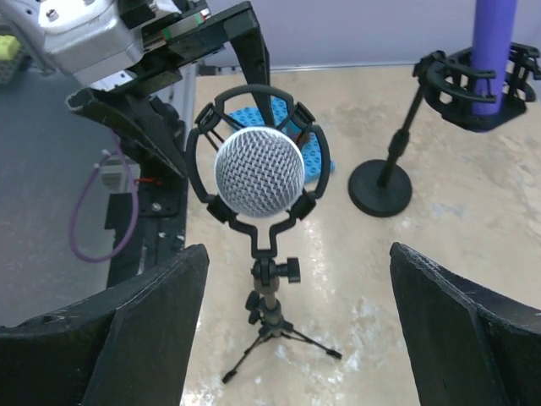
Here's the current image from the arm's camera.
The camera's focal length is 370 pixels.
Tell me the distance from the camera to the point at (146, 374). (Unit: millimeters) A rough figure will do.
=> about 95 mm
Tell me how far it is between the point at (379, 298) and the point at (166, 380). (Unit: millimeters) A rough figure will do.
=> about 476 mm
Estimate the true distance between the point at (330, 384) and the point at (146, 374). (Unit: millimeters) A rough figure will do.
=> about 452 mm
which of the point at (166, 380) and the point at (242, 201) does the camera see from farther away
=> the point at (242, 201)
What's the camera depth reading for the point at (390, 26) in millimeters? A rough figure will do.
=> about 749 mm
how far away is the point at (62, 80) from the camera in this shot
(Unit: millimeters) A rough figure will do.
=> about 774 mm
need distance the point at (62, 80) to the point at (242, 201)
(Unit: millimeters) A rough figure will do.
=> about 739 mm
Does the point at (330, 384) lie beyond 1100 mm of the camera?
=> no
